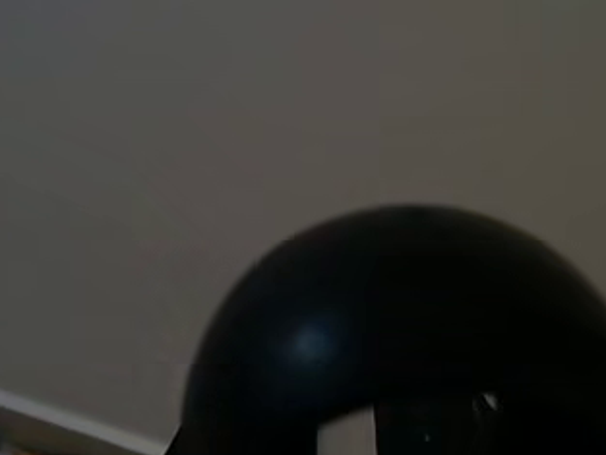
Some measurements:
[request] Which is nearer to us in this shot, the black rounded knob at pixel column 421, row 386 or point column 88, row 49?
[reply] The black rounded knob at pixel column 421, row 386.
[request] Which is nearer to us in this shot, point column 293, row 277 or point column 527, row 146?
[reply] Point column 293, row 277.
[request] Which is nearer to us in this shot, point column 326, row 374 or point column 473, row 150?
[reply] Point column 326, row 374.
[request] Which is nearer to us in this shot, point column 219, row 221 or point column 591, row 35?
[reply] Point column 591, row 35.
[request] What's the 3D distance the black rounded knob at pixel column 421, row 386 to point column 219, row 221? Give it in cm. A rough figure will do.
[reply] 44 centimetres.
